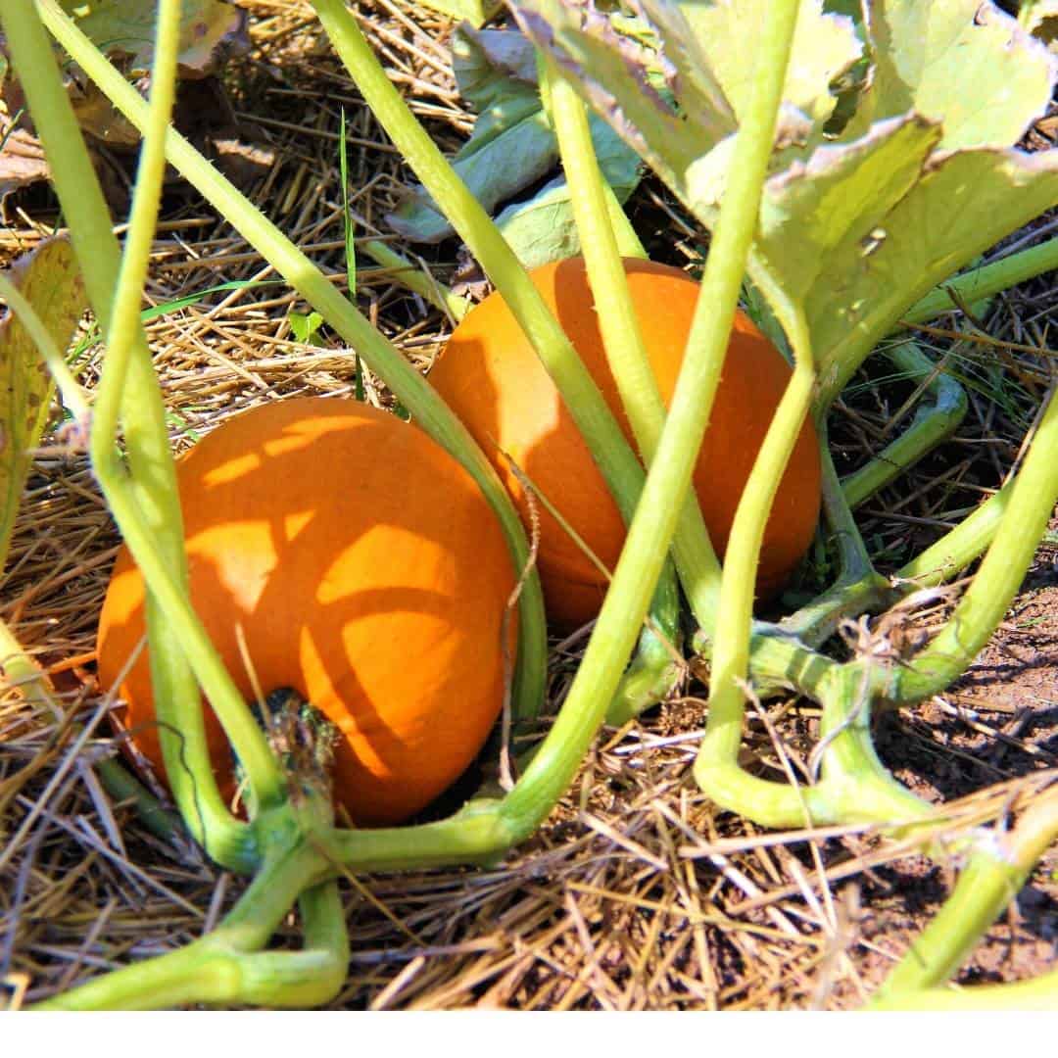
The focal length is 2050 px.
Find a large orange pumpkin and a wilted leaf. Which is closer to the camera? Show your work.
Large orange pumpkin: pixel (336, 595), depth ~ 110.3 cm
Wilted leaf: pixel (512, 151), depth ~ 152.5 cm
Compare the depths: 110.3 < 152.5
Closer: large orange pumpkin
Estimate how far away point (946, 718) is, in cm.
122.8
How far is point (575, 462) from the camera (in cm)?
123.9
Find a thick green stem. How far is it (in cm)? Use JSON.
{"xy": [626, 336], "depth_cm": 116.4}
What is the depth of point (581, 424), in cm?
120.1
